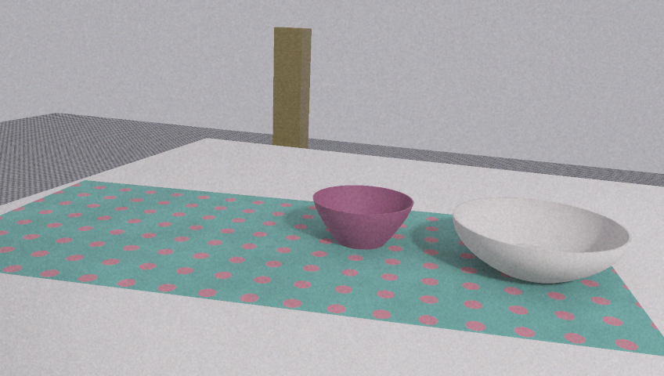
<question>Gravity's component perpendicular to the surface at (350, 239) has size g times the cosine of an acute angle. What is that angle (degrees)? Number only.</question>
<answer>56</answer>
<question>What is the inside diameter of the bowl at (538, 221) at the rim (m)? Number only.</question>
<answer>0.122</answer>
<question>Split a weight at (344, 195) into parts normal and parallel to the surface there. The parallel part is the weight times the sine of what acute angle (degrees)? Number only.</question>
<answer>66</answer>
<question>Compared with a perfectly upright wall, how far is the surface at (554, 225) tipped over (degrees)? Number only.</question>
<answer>40</answer>
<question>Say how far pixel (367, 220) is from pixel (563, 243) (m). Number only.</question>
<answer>0.163</answer>
